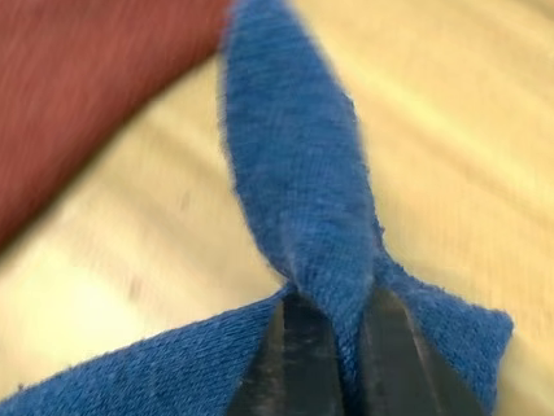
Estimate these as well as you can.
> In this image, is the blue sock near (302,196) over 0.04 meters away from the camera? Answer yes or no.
Yes
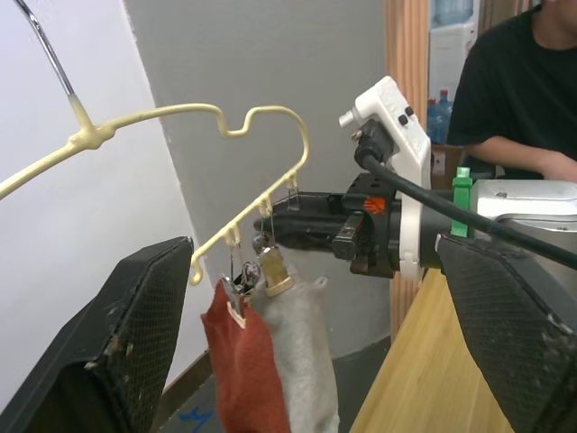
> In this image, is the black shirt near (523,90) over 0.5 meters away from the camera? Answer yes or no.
Yes
